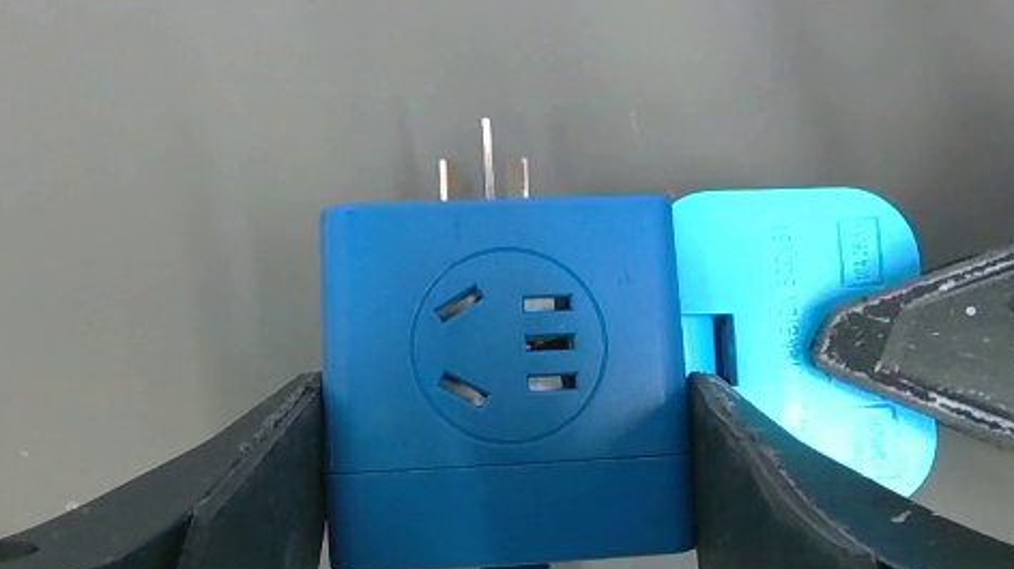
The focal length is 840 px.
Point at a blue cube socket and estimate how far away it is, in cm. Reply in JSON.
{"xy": [508, 411], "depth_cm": 13.1}
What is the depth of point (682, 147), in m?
0.206
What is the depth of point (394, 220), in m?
0.135
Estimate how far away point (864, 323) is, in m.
0.155
